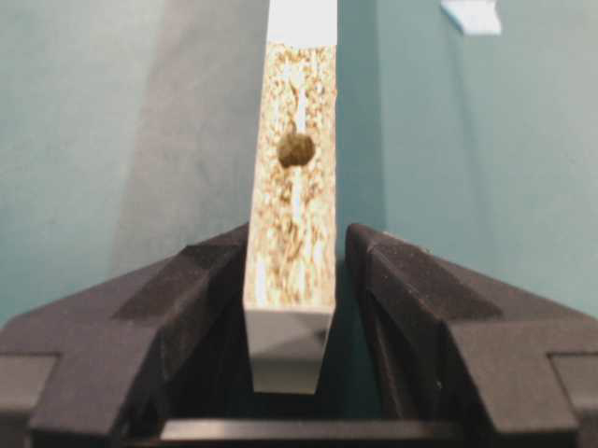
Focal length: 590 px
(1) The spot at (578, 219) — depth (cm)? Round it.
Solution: roughly 17 cm
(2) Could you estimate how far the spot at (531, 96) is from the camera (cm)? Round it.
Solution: roughly 19 cm
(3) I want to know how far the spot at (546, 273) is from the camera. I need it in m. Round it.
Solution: roughly 0.16 m
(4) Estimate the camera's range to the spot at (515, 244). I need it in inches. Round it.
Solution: roughly 7 in
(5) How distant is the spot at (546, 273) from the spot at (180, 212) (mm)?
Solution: roughly 104 mm
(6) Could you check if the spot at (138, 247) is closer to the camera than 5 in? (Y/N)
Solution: N
